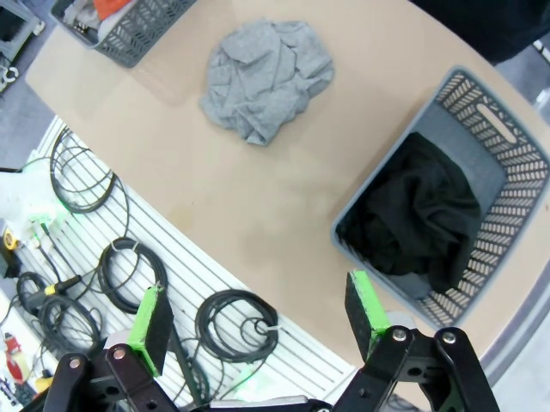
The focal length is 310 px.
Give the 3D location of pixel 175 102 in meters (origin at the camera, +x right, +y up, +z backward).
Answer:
(-0.172, 0.195, -0.505)

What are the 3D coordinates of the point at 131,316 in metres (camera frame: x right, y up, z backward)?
(-0.343, -0.246, -0.673)

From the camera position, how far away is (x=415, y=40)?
456 mm

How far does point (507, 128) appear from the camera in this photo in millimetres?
353

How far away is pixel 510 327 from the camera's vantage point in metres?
1.19

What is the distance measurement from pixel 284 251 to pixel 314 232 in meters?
0.06

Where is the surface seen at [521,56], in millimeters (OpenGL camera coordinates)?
(1398, 897, -1199)

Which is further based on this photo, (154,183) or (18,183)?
(18,183)

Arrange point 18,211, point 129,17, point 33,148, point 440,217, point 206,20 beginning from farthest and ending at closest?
point 33,148 → point 18,211 → point 206,20 → point 129,17 → point 440,217

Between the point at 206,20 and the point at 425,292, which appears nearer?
the point at 425,292

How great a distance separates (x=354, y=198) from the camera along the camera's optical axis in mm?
351

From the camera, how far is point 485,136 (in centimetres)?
41.6

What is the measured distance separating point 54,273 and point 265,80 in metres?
0.70

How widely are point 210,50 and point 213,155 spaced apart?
0.644ft

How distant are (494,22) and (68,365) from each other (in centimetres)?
72.9

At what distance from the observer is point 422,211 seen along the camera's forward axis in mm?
329

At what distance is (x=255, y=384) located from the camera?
0.65m

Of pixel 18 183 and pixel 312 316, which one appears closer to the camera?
pixel 312 316

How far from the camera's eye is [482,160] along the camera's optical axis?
44.4 cm

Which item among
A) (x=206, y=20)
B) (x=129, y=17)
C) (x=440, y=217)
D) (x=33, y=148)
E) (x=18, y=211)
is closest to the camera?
(x=440, y=217)

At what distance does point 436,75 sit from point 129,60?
55.1cm

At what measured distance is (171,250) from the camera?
2.185 ft

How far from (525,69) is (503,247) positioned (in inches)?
64.11
